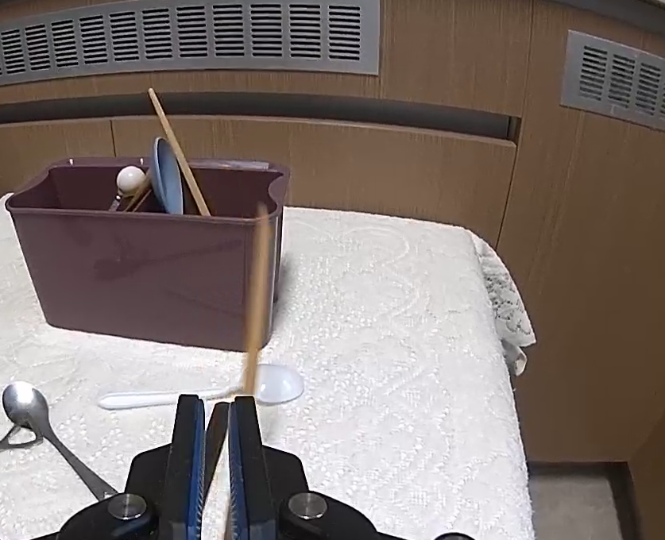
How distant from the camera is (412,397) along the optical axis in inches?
12.20

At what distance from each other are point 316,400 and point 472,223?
30.8 centimetres

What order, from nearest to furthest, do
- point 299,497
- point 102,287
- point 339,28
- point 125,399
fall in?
point 299,497 → point 125,399 → point 102,287 → point 339,28

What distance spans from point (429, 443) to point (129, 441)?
179mm

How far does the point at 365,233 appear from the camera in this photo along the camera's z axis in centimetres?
48.3

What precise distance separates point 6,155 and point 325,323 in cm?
46.7

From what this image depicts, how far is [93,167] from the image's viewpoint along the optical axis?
0.332 meters

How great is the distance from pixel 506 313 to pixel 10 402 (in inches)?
18.77

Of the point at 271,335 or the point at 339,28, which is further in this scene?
the point at 339,28

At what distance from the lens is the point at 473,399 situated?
31.1 cm

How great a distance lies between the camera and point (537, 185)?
1.620 ft

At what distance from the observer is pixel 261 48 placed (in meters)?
0.439

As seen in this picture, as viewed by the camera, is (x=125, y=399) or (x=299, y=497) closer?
(x=299, y=497)

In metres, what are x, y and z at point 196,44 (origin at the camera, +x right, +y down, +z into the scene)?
(-0.125, -0.226, 0.438)

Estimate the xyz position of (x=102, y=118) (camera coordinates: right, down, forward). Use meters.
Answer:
(-0.253, -0.175, 0.490)

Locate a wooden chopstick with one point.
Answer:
(256, 283)

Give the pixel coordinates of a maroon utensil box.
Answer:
[149,251]

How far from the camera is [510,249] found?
53.6 centimetres

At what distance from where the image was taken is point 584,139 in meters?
0.462

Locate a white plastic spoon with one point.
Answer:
(202, 391)
